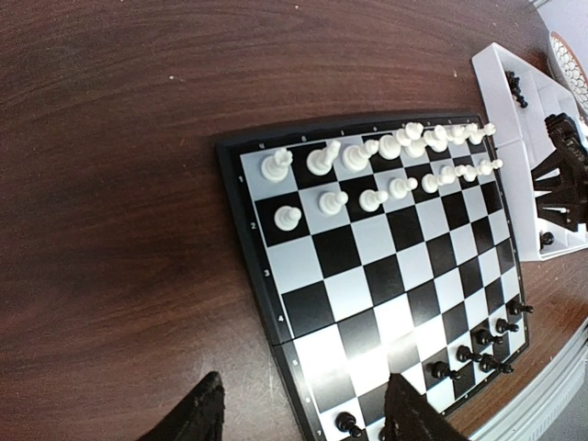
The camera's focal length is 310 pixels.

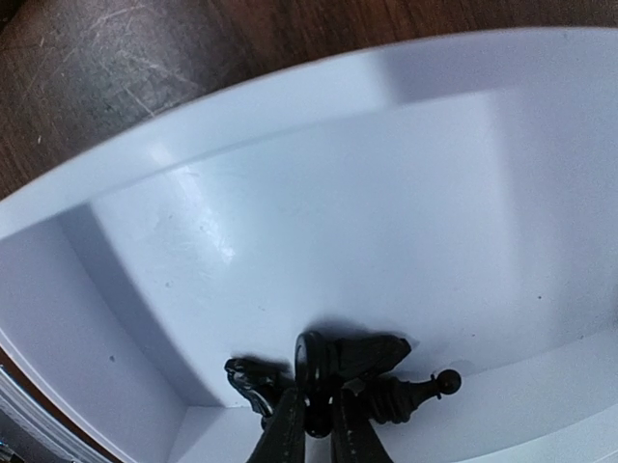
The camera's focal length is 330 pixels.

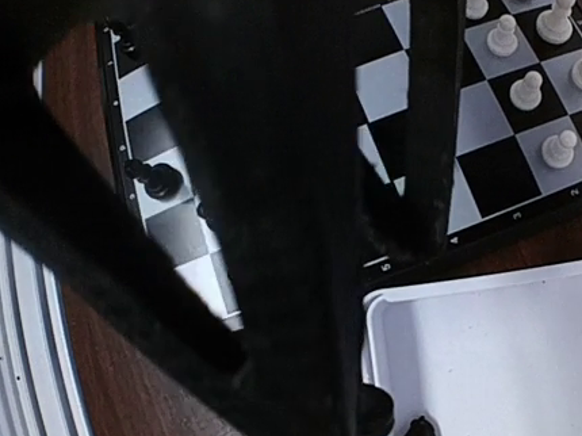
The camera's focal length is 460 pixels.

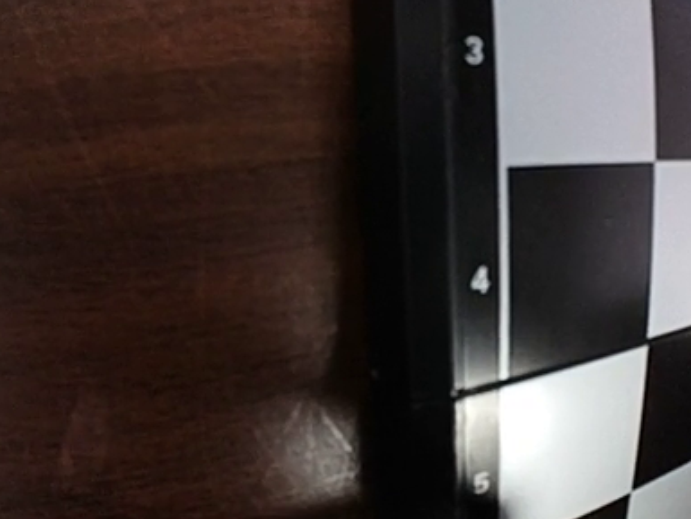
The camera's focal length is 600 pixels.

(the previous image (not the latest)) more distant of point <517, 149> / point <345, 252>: point <517, 149>
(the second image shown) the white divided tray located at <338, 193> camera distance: 71 millimetres
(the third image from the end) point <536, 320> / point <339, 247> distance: 70 millimetres
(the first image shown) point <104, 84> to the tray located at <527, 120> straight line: 506 millimetres
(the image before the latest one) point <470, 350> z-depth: 196 millimetres
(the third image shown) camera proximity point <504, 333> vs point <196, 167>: point <196, 167>
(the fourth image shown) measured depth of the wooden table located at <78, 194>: 77 millimetres
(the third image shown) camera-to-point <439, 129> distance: 89 millimetres
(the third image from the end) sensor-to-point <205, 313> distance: 90 millimetres
